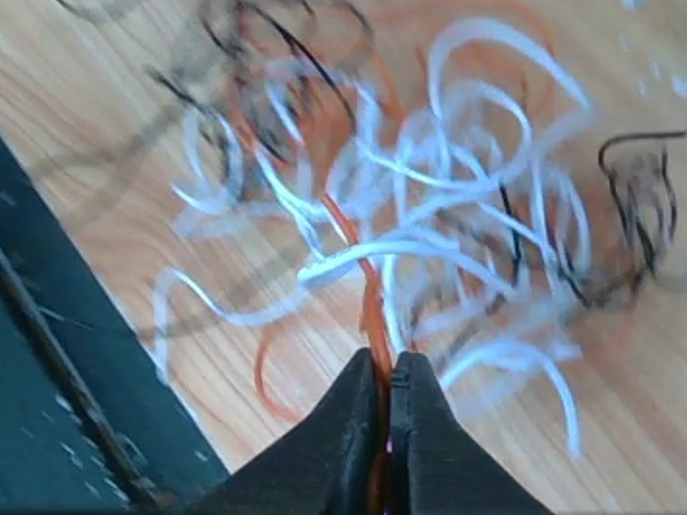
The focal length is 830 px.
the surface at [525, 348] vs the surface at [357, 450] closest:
The surface at [357, 450]
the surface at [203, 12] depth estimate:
13.9 inches
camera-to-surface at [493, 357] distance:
11.0 inches
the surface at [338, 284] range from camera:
12.1 inches
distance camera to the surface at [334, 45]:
12.9 inches
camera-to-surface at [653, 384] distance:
10.2 inches
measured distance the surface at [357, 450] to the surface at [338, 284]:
8.3 inches
